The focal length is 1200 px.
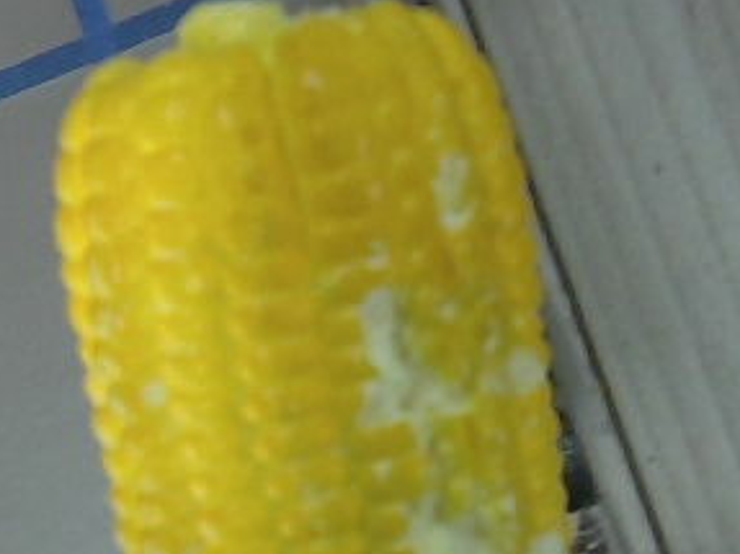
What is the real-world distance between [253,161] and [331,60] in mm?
14

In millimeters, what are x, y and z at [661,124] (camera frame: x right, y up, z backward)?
(75, 39, -322)

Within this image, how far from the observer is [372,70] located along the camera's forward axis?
0.126 metres

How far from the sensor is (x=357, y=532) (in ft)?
0.406

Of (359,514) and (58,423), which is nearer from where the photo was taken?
(359,514)

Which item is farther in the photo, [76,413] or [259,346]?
[76,413]

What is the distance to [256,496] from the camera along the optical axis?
12.4 cm

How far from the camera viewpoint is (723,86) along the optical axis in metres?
0.323

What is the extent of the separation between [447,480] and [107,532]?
33.3 cm

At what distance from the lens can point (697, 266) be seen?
32.0 centimetres

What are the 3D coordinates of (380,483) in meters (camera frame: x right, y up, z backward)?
(0.001, -0.022, -0.124)

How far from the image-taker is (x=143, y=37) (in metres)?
0.439

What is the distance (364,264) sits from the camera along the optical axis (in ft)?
0.402

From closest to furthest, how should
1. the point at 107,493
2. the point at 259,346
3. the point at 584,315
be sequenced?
the point at 259,346 < the point at 584,315 < the point at 107,493

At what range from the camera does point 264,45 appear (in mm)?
127

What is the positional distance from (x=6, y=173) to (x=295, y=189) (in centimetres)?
34.2

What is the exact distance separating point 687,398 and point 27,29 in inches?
10.60

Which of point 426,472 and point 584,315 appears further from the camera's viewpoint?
point 584,315

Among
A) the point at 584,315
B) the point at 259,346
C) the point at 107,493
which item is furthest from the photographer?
the point at 107,493

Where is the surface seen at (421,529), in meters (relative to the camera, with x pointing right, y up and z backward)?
(0.006, -0.027, -0.126)

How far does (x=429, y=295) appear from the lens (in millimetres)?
125

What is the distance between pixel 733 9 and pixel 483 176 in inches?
8.60

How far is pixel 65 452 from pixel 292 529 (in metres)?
0.332
